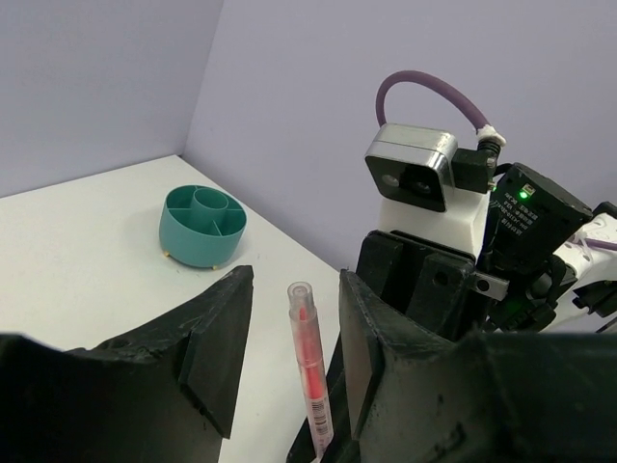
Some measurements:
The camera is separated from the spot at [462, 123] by 67.6 cm.
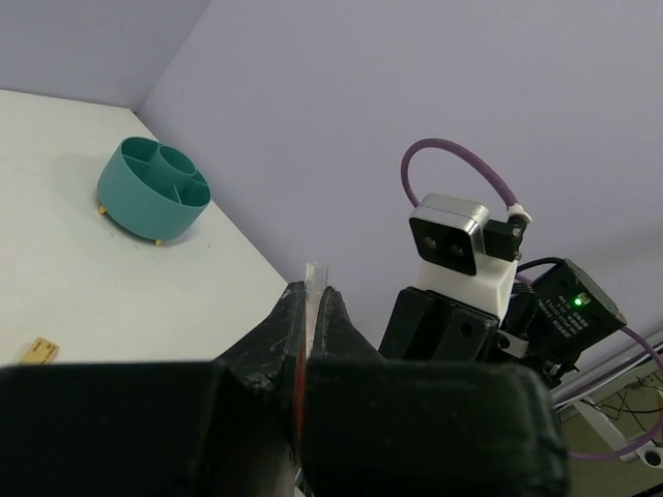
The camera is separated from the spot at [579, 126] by 65.4 cm.
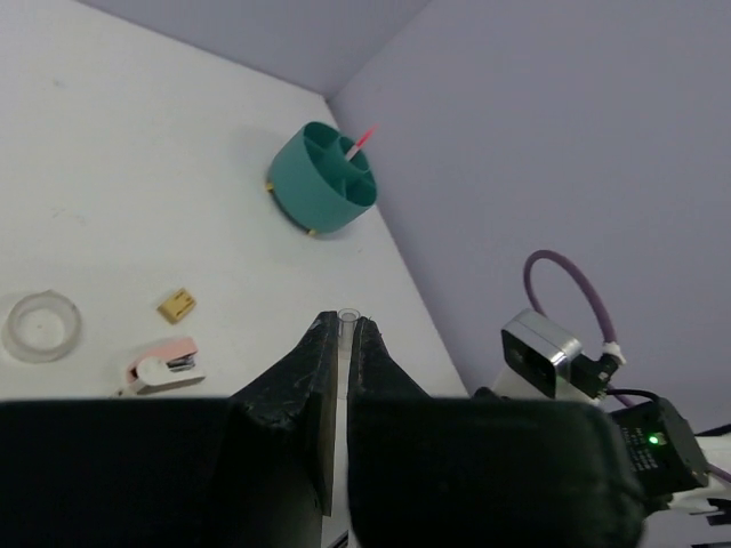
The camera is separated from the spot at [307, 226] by 64.2 cm.
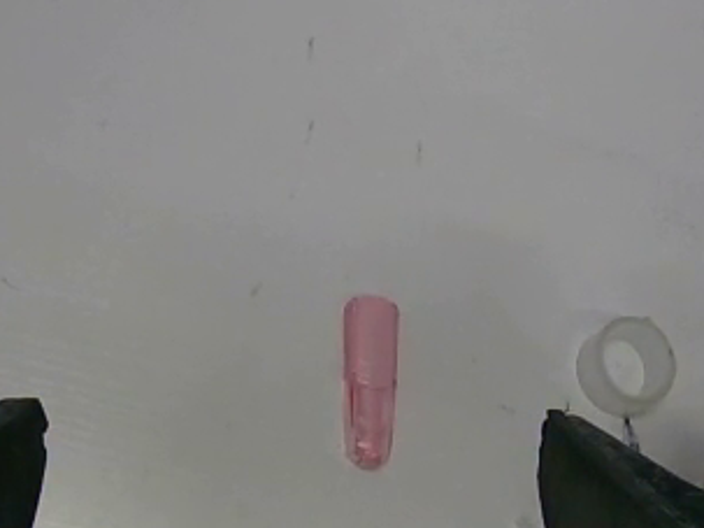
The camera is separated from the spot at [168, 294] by 43.6 cm.
